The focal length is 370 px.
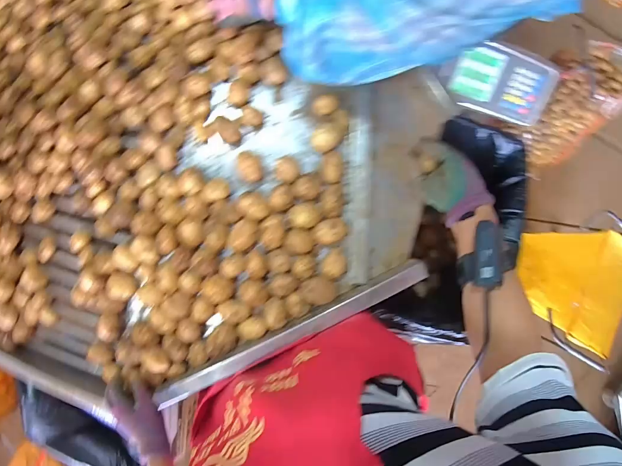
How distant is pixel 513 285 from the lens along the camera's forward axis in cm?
36.6

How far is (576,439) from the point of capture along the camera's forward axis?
0.159 m

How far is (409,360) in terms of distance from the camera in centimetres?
47.6

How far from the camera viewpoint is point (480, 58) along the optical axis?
1.834ft

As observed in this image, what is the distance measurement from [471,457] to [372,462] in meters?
0.064

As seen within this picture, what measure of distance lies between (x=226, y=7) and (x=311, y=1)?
17.2cm

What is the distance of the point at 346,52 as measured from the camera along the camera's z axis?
0.376 metres

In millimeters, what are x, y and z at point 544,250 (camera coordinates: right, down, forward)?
(679, 44, 916)

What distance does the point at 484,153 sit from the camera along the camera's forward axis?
0.721m

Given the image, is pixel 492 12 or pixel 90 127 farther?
pixel 90 127

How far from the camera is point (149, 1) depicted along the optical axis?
496mm

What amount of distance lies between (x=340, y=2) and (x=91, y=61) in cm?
41.6

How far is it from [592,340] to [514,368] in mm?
710

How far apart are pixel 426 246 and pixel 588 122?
2.114 ft

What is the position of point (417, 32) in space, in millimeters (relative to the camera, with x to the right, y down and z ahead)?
(92, -187, 292)

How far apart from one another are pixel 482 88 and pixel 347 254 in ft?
1.356

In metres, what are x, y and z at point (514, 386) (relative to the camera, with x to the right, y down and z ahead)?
(0.171, 0.130, 0.256)

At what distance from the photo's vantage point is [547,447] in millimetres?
164

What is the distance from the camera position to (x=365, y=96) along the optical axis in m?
0.547
